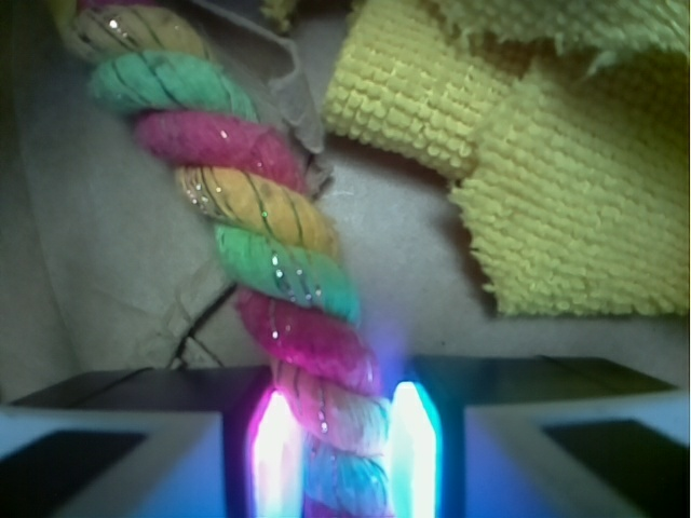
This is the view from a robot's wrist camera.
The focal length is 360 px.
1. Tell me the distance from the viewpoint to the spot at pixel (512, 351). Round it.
6 cm
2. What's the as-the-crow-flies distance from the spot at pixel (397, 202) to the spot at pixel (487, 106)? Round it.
2 cm
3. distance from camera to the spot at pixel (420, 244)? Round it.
6 cm
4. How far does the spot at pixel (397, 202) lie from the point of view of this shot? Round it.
6 cm
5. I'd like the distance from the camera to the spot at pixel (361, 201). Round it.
6 cm
